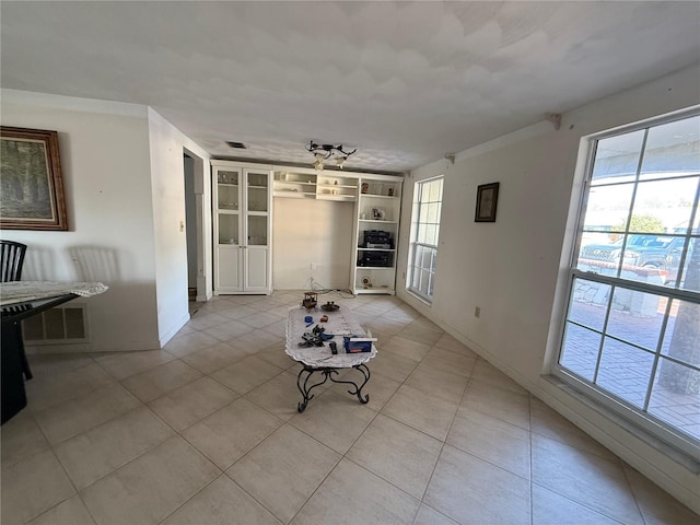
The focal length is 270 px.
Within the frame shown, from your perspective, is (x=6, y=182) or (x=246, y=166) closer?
(x=6, y=182)

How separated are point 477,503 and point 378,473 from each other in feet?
1.63

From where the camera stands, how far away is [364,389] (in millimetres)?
2244

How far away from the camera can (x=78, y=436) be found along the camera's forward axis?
1632 millimetres

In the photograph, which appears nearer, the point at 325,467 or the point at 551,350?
the point at 325,467

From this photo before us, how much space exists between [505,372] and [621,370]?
0.91 metres

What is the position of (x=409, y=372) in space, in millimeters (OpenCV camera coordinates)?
(555, 1023, 2539)

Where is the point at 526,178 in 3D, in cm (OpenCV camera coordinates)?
(157, -74, 243)

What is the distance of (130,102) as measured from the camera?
2.30m

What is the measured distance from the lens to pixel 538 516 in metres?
1.31

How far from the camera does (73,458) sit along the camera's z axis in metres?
1.49

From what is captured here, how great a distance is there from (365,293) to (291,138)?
119 inches

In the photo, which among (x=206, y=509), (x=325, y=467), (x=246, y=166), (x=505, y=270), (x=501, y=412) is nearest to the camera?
(x=206, y=509)

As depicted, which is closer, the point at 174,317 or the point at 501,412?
the point at 501,412

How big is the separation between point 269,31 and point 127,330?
2.79 m

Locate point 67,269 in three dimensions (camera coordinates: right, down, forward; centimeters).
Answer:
(-249, 6, 241)

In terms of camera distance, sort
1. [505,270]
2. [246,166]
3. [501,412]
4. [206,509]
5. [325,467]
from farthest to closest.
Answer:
[246,166]
[505,270]
[501,412]
[325,467]
[206,509]

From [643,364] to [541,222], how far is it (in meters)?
1.15

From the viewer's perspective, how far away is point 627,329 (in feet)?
5.77

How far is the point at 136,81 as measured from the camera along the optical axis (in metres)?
1.92

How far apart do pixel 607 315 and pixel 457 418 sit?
4.11 ft

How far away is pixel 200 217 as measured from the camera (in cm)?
413

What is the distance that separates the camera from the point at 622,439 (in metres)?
1.67
